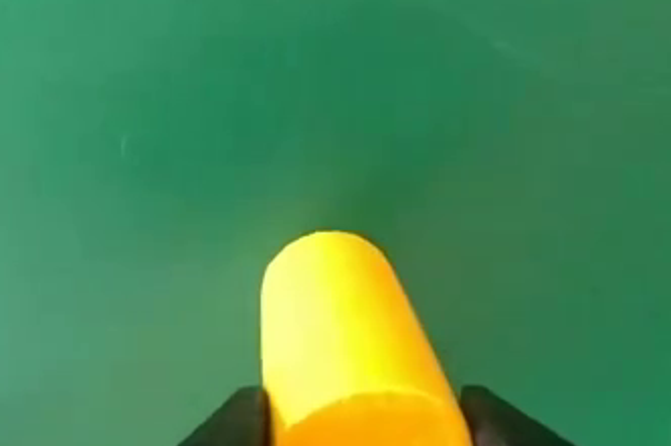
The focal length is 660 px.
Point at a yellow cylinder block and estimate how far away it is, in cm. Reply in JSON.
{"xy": [352, 400], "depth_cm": 9.0}
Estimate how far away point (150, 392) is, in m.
0.15
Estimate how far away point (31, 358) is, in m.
0.15
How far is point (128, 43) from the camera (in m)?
0.12
